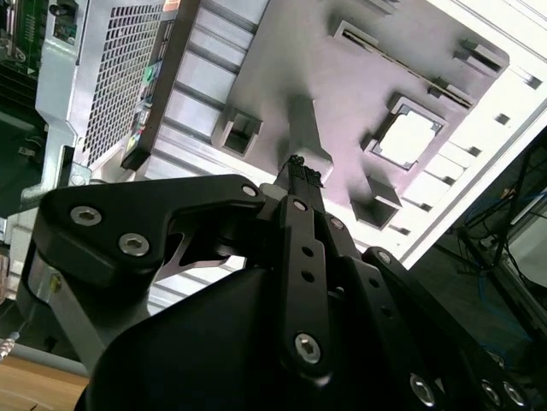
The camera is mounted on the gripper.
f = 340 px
3D distance between pixel (444,193) and pixel (436,174) (cm):
3.0
less depth (pixel (485,46) vs pixel (288,332)):
pixel (288,332)
pixel (444,193) compared to pixel (173,282), nearer:
pixel (444,193)
